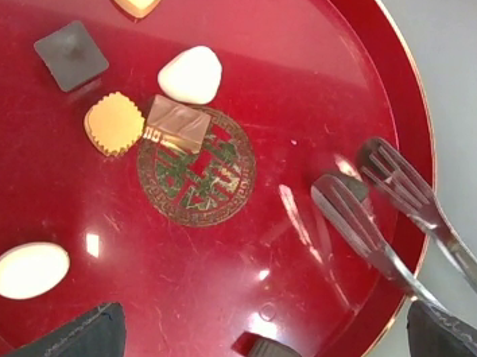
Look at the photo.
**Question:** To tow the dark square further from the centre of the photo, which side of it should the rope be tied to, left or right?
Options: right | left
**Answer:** left

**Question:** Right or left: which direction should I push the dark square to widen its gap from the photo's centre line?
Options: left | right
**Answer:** left

